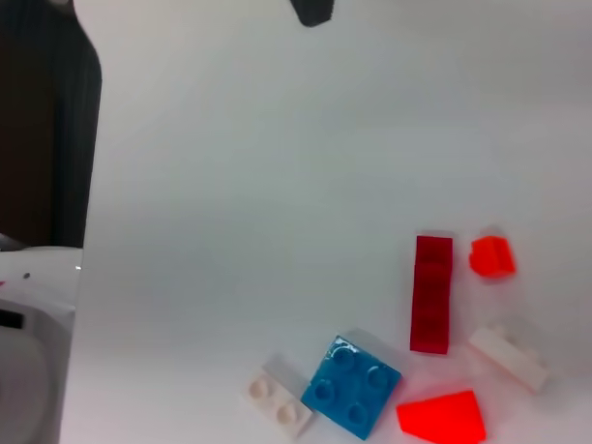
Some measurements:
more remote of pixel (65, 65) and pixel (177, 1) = pixel (65, 65)
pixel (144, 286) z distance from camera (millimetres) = 279
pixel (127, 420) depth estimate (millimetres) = 262
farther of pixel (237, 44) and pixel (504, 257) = pixel (237, 44)
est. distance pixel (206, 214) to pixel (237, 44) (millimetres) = 94
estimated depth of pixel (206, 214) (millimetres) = 285
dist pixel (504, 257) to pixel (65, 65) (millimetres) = 1286
